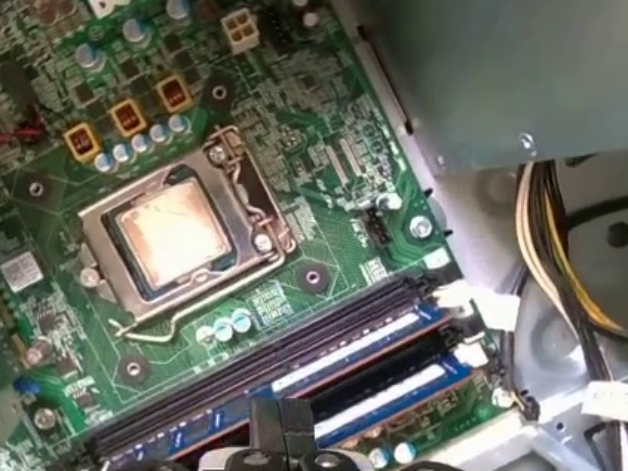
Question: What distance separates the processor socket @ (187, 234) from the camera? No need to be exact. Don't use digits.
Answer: eight inches

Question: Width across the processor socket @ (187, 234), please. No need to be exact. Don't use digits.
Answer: two inches

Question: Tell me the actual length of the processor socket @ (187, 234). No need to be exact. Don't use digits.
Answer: three inches

